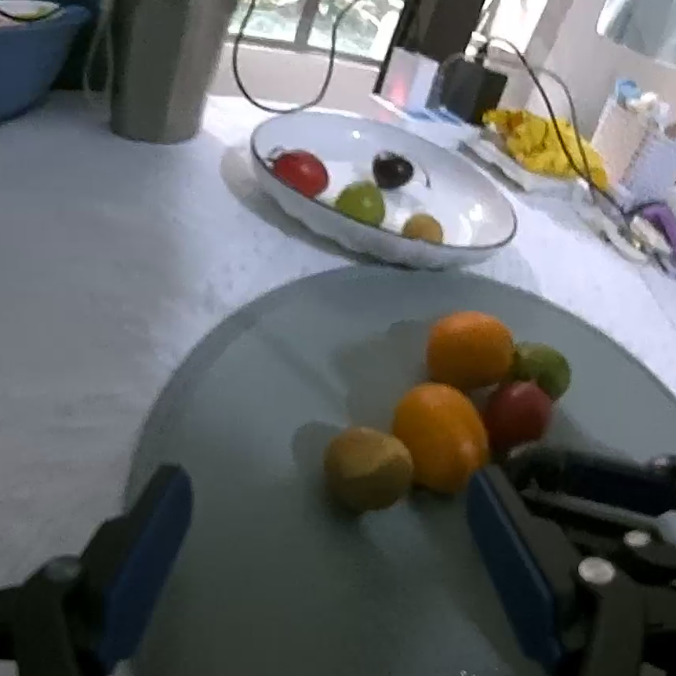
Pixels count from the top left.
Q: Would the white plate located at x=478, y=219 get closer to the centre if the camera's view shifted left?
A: No
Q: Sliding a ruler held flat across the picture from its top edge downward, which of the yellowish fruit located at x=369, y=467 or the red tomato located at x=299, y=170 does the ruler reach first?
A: The red tomato
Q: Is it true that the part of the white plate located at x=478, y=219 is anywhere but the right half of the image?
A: No
